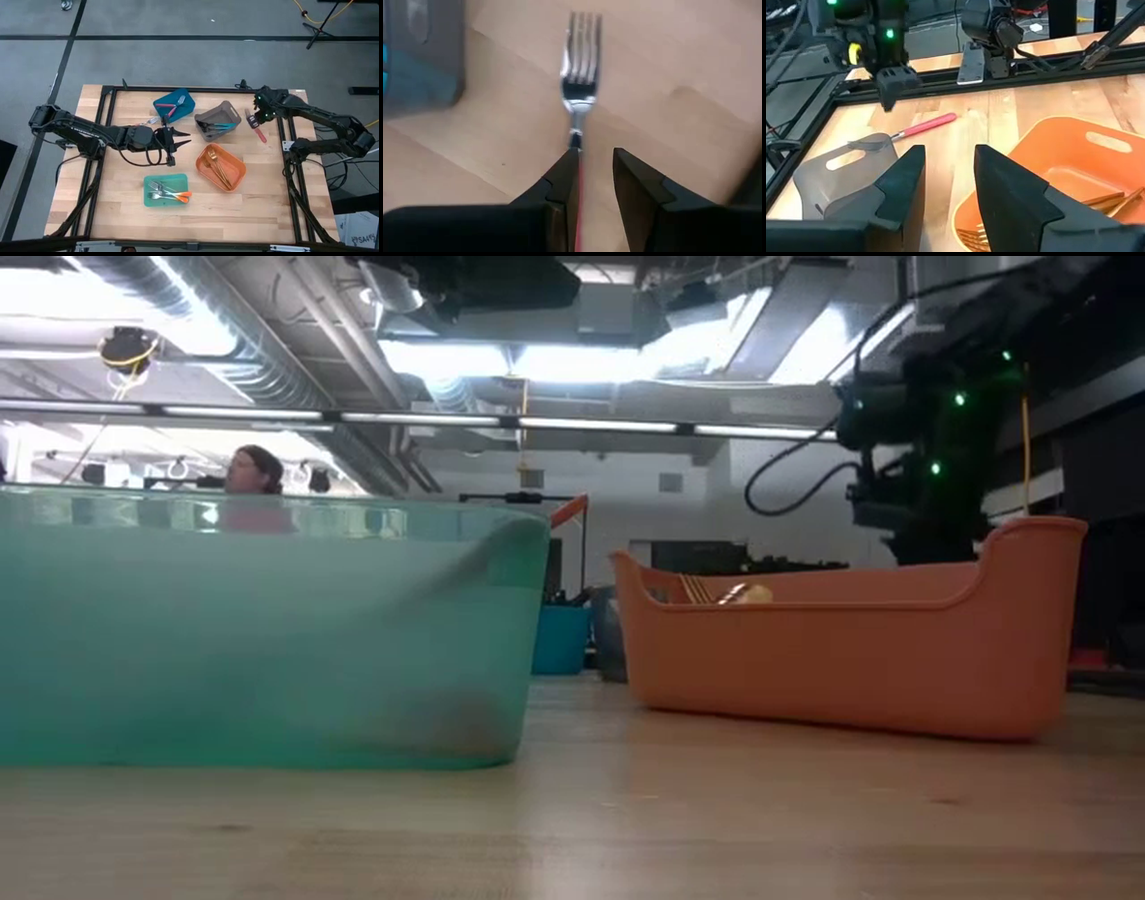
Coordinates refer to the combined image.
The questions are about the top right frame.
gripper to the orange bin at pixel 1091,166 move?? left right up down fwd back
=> right 7.7 in / down 5.7 in / forward 9.0 in
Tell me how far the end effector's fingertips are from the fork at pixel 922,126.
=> 17.3 in
